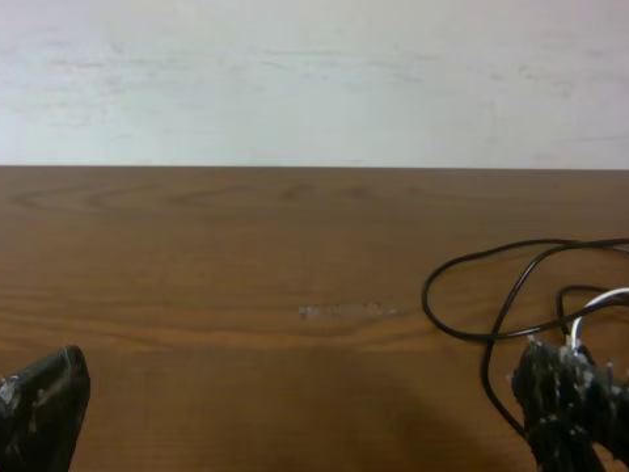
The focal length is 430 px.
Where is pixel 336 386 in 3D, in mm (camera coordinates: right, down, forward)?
(15, 103, 294)

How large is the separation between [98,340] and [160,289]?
70 mm

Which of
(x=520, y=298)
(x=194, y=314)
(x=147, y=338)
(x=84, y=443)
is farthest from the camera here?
(x=520, y=298)

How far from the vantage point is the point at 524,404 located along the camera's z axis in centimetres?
9.6

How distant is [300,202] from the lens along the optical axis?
0.524 metres

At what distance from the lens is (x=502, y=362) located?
0.321m

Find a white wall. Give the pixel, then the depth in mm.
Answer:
(299, 79), 558 mm

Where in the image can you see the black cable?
(493,286)

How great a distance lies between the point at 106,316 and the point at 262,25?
0.388 meters

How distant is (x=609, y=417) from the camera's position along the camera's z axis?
2.83 inches

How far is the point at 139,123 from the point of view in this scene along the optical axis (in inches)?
22.47

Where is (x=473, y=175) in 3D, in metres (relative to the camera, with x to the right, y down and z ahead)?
(0.227, -0.087, 0.616)

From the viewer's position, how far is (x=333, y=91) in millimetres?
569

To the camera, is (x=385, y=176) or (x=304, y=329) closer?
(x=304, y=329)

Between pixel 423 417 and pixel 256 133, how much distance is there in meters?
0.435

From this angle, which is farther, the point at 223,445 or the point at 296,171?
the point at 296,171

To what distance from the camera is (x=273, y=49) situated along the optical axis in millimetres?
537

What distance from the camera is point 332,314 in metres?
0.357

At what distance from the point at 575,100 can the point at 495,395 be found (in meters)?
0.486
